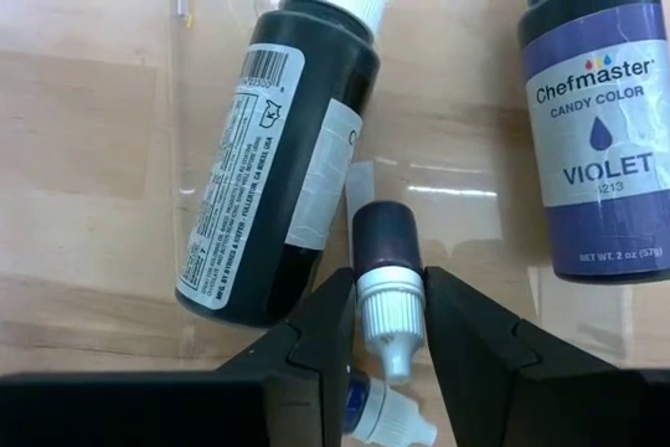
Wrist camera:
Looking at this shot, is the violet bottle at column 606, row 138 on the left side of the fingertips? Write 1 for yes and 0 for no. Answer: 0
To narrow the gap to the dark bottle at column 281, row 163, which vertical direction should the gripper move in the picture? Answer: up
right or left: where does the small bottle at column 386, row 279 have to go to get to the dark bottle at column 281, row 163? Answer: left
For reaching the small bottle at column 386, row 279, does the violet bottle at column 606, row 138 go up or down in the picture? Answer: down
